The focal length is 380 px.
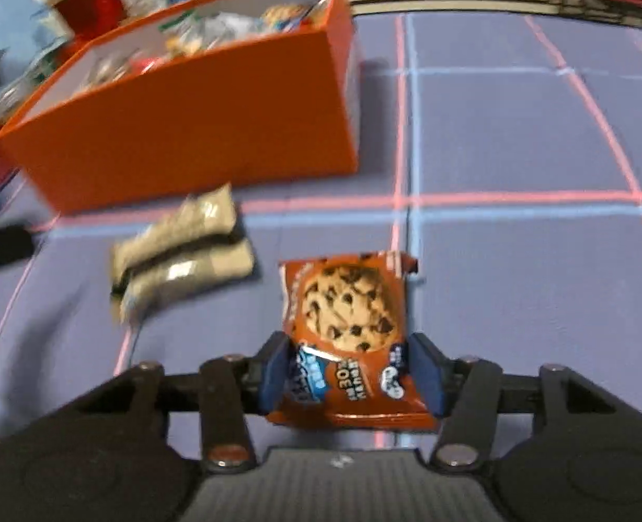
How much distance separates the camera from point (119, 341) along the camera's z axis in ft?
0.695

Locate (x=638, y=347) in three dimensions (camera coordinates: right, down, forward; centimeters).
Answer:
(15.4, 4.5, 14.1)

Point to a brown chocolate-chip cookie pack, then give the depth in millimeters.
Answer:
[346, 302], 139 millimeters

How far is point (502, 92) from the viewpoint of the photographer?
0.897 ft

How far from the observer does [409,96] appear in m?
0.290

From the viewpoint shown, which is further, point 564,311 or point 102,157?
point 102,157

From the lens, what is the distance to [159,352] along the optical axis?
0.661 ft

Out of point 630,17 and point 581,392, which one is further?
point 630,17

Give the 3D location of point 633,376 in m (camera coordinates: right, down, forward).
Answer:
(0.147, 0.057, 0.135)

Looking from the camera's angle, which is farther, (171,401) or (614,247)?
(614,247)

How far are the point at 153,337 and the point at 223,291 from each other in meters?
0.050

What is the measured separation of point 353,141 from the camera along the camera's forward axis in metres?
0.230

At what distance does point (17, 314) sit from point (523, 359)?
0.356 meters

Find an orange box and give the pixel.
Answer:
(207, 145)

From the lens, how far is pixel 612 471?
41 mm

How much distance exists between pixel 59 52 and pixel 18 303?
58.50 inches

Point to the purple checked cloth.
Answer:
(542,135)

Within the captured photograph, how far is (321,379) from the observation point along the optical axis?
12.7 centimetres

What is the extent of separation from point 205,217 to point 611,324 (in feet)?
0.777

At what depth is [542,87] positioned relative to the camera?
26.9cm
